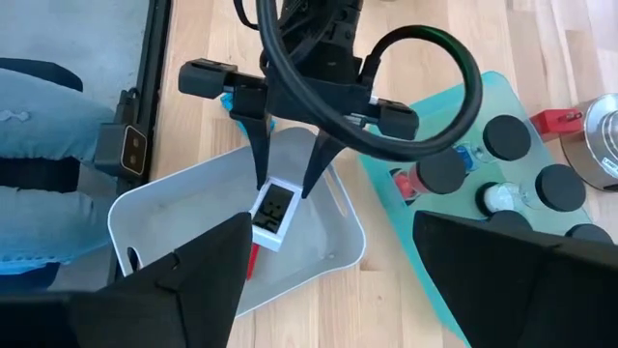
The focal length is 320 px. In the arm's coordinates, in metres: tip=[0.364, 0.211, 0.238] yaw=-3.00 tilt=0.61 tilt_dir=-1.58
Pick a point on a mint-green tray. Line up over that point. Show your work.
Mint-green tray: at (428, 107)
Spot straight below the gripper: (295, 243)
Offset right in the picture ≈ 0.156 m
Offset up in the picture ≈ 0.157 m
Picture right, in the arm's axes = (cos(yaw), sin(yaw)) = (cos(-3.00), sin(-3.00)) = (-0.990, -0.141)
Picture up, in the arm's axes = (-sin(yaw), cos(yaw)) = (0.141, -0.990)
Move = offset right × picture right + offset up × picture up = 0.156 × (-0.990, -0.141) + 0.157 × (0.141, -0.990) = (-0.132, -0.177) m
New position = tip + move = (0.364, 0.211) + (-0.132, -0.177) = (0.232, 0.034) m
Distance to move = √((-0.132)² + (-0.177)²) = 0.221 m
Already lined up (within 0.02 m)? 0.221 ≥ 0.02, so no
